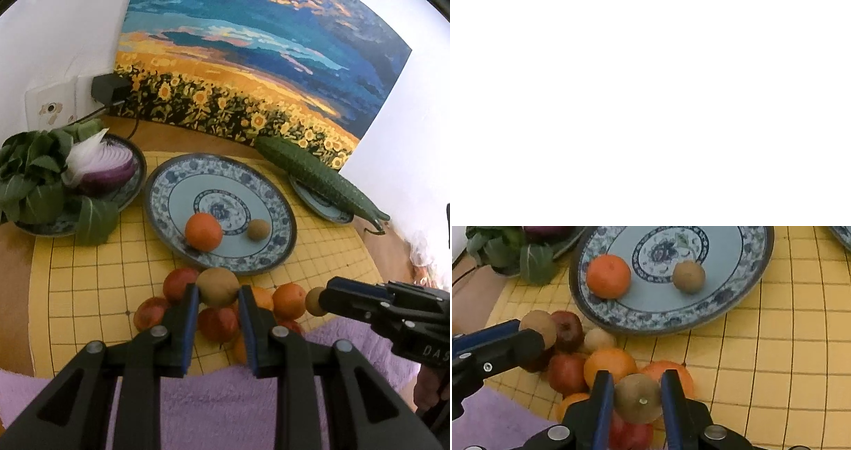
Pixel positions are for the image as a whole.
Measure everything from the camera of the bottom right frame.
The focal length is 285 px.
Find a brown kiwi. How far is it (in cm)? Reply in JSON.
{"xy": [688, 276], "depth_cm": 19.5}
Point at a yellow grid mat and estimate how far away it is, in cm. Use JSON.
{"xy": [823, 345], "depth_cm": 15.3}
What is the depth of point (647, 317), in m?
0.21
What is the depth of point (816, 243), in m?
0.19
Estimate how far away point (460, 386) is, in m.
0.11
